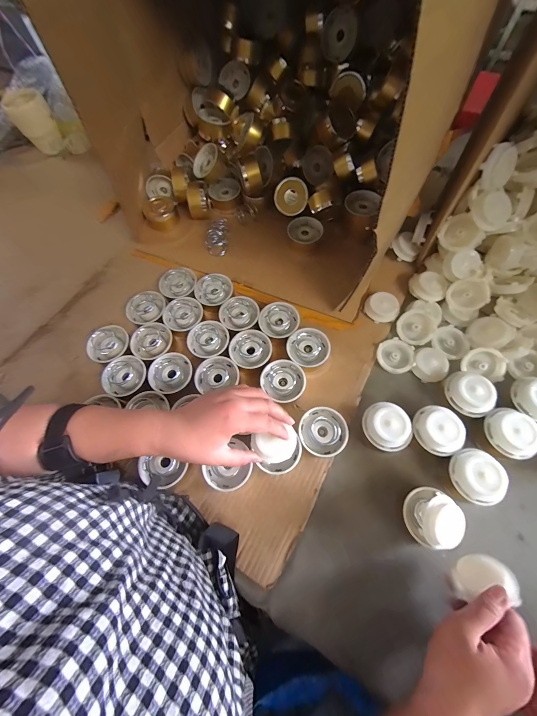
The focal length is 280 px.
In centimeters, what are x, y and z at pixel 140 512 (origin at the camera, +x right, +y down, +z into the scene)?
(-12.6, 15.1, 27.4)

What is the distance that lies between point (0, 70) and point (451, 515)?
6.101 ft

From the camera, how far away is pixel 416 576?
1.105 feet

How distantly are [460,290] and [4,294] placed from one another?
35.81 inches

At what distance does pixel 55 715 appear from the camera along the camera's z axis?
4.79 inches

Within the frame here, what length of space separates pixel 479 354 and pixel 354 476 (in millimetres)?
270

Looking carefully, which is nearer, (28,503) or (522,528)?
(28,503)

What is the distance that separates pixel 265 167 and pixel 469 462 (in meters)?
0.62

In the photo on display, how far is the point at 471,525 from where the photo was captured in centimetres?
36.3

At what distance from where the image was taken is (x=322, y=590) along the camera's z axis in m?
0.35

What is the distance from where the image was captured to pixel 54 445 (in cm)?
31.7

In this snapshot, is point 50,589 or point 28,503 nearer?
point 50,589

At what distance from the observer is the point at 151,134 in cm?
60.3

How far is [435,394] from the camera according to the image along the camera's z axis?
436mm

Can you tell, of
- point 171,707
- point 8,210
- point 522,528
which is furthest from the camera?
point 8,210

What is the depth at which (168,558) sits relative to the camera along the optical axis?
0.26 meters

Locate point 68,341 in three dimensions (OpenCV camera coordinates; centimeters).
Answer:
(-36.8, -3.0, 51.4)

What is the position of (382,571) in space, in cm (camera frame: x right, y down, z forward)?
(14.2, 26.7, 34.9)

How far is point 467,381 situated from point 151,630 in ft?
1.45

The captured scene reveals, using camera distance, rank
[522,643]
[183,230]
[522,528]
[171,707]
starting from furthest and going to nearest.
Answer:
[183,230] > [522,528] > [522,643] > [171,707]

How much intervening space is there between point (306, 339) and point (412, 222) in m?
0.29

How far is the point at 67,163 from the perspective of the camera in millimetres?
811
